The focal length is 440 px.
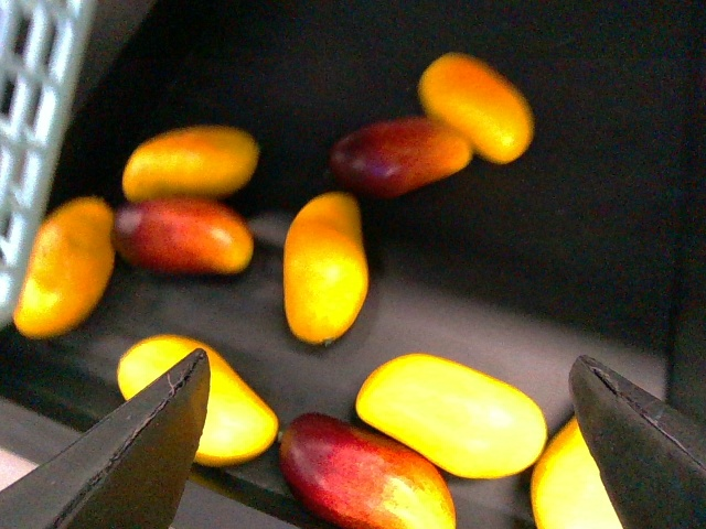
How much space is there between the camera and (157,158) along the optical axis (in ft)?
1.25

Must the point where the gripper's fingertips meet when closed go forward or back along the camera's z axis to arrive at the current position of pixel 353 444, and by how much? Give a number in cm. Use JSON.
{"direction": "forward", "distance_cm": 15.9}

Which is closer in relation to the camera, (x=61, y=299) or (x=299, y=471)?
(x=299, y=471)

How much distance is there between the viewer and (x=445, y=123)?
394 mm

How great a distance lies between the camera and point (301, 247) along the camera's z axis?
32.5cm

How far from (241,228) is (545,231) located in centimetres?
25.8

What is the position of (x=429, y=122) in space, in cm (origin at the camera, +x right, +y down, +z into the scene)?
(6.7, -13.0, 38.7)

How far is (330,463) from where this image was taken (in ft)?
0.82

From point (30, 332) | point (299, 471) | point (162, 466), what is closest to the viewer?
point (162, 466)

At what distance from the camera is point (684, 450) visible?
0.07 metres

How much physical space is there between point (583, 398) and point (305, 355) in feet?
0.85

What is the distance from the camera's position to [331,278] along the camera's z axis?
312 millimetres

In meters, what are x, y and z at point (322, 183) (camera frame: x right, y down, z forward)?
(-0.029, -0.081, 0.410)

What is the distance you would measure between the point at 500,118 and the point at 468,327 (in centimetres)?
19.0

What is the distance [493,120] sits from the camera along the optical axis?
1.271 ft

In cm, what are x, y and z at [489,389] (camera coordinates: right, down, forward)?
(8.5, 7.5, 27.5)

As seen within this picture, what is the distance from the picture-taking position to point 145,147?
39.2cm

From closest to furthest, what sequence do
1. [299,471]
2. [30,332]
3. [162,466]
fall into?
[162,466], [299,471], [30,332]

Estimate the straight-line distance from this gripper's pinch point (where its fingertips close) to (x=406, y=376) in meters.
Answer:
0.19

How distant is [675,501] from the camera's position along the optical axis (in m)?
0.07

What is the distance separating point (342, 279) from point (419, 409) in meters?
0.10

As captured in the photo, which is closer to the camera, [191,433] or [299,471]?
[191,433]

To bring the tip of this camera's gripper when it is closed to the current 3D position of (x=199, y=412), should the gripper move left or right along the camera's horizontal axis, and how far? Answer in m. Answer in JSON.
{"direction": "left", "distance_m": 0.041}

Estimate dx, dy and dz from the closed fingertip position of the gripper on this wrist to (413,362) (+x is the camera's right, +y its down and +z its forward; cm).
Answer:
(3.2, 3.9, 19.1)

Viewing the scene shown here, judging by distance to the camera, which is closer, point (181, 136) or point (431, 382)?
point (431, 382)

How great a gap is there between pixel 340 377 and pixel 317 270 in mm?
82

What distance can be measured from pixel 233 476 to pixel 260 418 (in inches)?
1.74
